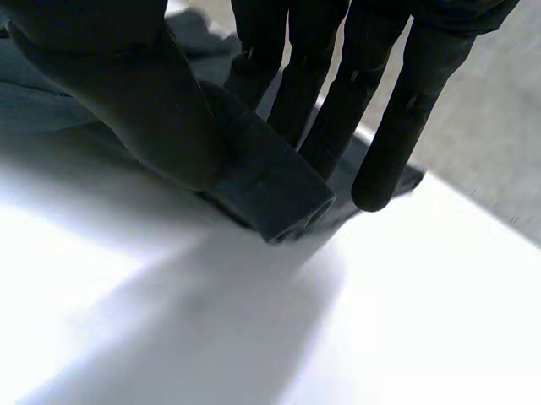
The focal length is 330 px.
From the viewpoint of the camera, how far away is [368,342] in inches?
11.42

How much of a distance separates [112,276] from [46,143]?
14.7cm

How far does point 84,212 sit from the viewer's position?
0.27 meters

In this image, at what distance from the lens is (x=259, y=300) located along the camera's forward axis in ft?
0.92

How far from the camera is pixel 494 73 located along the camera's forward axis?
0.47 m

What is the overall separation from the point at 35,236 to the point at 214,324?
149 millimetres

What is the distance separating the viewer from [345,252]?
349 millimetres

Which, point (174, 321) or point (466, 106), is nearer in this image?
point (174, 321)

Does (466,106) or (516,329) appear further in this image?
(466,106)

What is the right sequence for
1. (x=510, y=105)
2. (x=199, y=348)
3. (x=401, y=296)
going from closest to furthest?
(x=199, y=348), (x=401, y=296), (x=510, y=105)

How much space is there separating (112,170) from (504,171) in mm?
539

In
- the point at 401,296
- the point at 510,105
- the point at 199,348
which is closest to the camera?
the point at 199,348

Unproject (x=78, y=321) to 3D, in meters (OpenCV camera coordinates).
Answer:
(-0.128, 0.083, 0.223)

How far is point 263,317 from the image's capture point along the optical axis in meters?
0.27

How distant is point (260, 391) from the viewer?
0.24m

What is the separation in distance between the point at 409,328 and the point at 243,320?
164 millimetres

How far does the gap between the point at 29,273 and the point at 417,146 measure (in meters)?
0.55

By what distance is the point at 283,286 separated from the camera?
0.30 metres

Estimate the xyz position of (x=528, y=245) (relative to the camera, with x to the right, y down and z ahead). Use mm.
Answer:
(390, 68, 492)

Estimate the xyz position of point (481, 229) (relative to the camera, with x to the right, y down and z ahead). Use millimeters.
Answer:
(306, 42, 472)

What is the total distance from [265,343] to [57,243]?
0.577 feet

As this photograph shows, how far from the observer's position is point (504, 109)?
479mm
